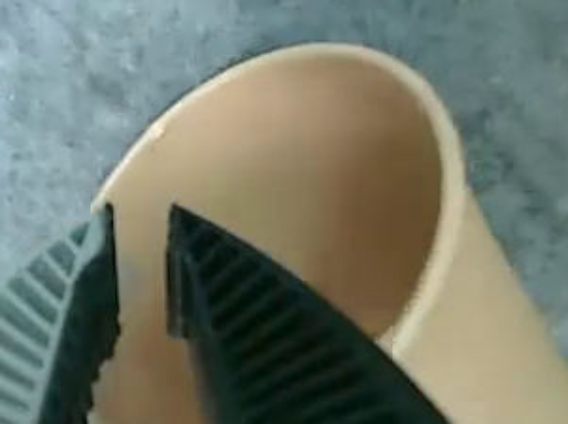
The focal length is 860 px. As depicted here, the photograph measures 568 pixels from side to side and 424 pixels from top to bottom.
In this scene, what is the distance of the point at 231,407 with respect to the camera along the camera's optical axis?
0.312ft

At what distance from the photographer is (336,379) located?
97 millimetres

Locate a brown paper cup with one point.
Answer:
[363, 189]

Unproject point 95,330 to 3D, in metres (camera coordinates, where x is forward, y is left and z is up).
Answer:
(0.114, 0.025, -0.016)

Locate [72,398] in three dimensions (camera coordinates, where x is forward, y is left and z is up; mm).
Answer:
(102, 25, -22)

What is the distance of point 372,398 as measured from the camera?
0.10 meters

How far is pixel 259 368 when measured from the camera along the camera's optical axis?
0.10 meters

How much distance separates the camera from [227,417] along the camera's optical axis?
0.09 m

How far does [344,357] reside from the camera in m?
0.10

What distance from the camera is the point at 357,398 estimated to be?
0.10m

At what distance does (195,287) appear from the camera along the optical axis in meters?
0.12
